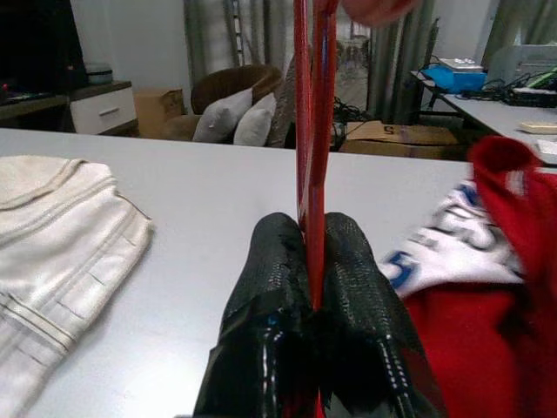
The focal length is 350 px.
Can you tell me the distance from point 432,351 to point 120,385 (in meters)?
0.197

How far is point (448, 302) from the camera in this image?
0.719 ft

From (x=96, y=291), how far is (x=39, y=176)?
0.466 ft

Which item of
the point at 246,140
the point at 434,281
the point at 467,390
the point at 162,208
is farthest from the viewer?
the point at 246,140

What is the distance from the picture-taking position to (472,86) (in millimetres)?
1293

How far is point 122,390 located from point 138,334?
47mm

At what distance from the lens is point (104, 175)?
381 millimetres

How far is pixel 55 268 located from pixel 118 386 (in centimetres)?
10.4

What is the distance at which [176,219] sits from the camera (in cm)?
44.2

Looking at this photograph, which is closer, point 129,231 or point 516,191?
point 516,191

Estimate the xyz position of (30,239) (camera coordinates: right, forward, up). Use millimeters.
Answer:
(-188, 275, -25)

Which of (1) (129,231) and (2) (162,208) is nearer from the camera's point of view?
(1) (129,231)

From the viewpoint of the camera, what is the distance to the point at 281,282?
6.4cm

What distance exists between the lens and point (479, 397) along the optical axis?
0.179m

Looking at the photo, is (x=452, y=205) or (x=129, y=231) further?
(x=129, y=231)

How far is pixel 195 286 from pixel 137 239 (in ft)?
0.285

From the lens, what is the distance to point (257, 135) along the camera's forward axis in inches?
55.59

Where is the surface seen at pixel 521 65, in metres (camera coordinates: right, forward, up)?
(0.858, 1.256, 0.493)

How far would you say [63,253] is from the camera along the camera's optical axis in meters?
0.288

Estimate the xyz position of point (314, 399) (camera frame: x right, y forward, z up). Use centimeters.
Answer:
(0.7, 6.3, -3.4)

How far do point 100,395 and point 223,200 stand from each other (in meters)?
0.295

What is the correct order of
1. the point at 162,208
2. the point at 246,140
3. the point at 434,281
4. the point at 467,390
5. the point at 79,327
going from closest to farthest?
1. the point at 467,390
2. the point at 434,281
3. the point at 79,327
4. the point at 162,208
5. the point at 246,140

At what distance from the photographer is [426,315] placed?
0.226m
